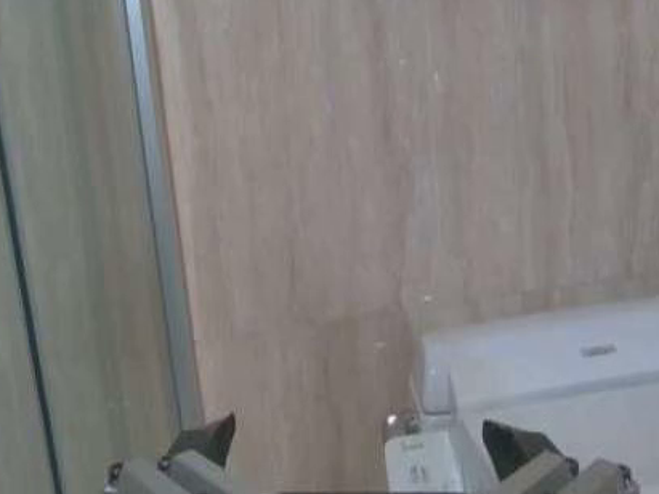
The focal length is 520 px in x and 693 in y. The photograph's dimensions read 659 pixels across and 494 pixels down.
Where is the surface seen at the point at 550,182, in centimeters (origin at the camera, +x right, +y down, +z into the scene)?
(36.7, -8.1, 85.9)

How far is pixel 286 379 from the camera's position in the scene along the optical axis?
2.949 feet

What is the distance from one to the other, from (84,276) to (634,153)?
0.869 m

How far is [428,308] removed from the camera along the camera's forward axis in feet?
2.898

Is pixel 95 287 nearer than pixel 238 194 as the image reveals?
Yes

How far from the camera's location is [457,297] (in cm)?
88.0

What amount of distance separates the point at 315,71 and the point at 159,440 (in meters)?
0.513

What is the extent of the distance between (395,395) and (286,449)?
0.672ft

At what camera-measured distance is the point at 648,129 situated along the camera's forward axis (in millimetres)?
849

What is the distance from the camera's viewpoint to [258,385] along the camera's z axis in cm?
90.1

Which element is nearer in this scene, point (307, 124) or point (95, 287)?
point (95, 287)

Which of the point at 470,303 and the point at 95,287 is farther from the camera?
the point at 470,303

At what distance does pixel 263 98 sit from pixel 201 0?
0.480ft

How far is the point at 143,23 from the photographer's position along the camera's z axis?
0.800m

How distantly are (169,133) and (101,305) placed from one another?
0.746 feet

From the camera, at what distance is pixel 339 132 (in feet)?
2.790

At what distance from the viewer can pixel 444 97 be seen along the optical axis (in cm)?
84.4

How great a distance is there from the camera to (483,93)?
0.843m

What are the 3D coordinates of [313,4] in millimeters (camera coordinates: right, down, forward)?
(-25, -285, 827)

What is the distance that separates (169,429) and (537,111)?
2.365 ft

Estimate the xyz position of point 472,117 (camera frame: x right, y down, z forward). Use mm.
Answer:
(232, -157, 848)
